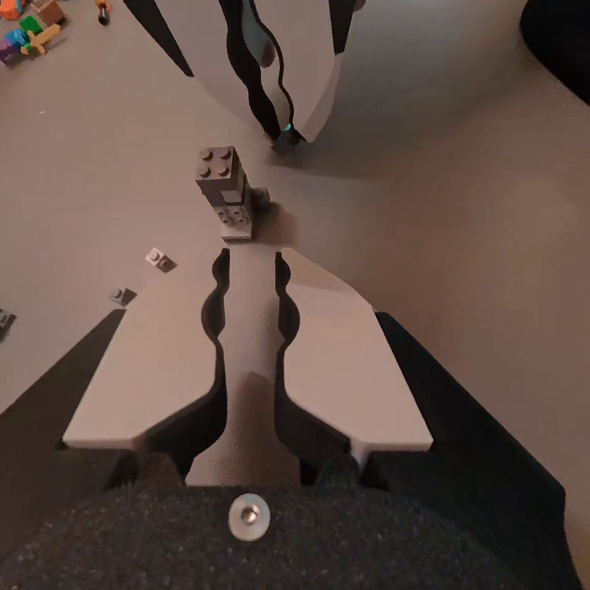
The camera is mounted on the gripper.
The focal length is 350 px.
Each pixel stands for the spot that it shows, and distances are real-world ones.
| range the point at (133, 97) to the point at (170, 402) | 23.6 cm. |
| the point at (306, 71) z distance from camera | 13.9 cm. |
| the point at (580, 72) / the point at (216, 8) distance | 17.1 cm. |
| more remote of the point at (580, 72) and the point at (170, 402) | The point at (580, 72). |
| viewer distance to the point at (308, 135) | 17.5 cm. |
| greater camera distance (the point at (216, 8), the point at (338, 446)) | The point at (216, 8). |
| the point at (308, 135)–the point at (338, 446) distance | 15.3 cm. |
